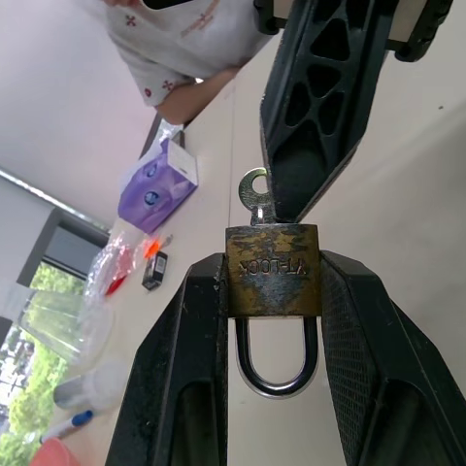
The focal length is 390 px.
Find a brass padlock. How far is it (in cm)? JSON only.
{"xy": [273, 257], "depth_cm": 9.4}
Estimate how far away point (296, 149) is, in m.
0.099
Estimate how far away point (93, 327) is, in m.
0.531
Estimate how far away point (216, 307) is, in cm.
7.1
